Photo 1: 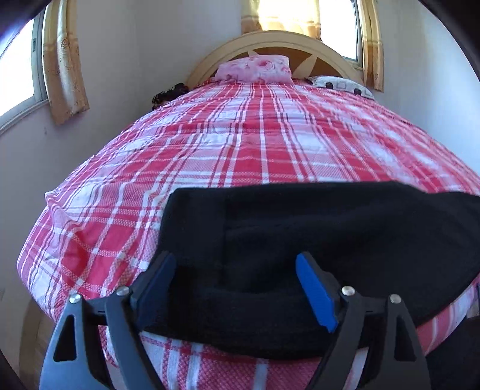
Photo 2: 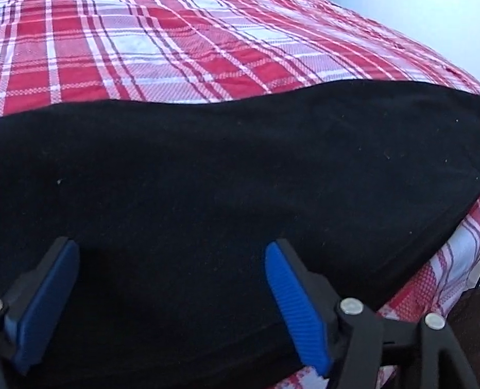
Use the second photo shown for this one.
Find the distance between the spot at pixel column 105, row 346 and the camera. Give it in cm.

9.0 cm.

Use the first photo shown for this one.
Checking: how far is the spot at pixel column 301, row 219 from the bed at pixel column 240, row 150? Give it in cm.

16.2 cm.

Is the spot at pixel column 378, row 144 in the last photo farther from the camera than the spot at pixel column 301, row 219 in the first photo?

Yes.

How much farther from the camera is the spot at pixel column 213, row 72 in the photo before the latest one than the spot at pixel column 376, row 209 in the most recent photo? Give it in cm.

124.1 cm.

